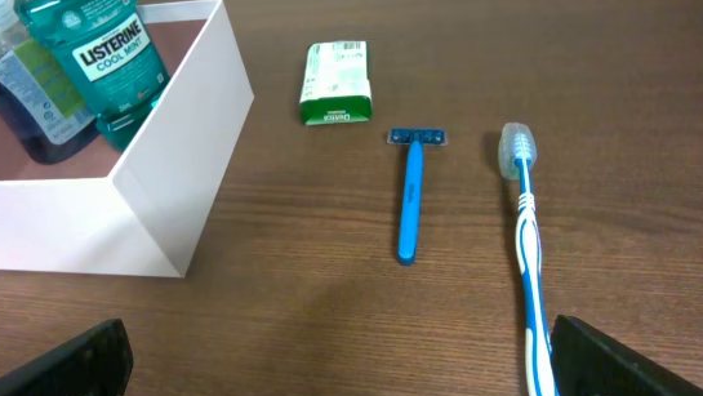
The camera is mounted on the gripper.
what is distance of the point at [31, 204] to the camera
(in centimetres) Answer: 20.7
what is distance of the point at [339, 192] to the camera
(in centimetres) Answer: 29.5
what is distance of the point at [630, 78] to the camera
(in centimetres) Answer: 34.8
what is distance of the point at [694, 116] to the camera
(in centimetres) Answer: 31.2
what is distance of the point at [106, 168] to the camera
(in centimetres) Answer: 33.8
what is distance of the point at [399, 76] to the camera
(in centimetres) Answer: 38.1
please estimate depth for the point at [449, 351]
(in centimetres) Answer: 21.8
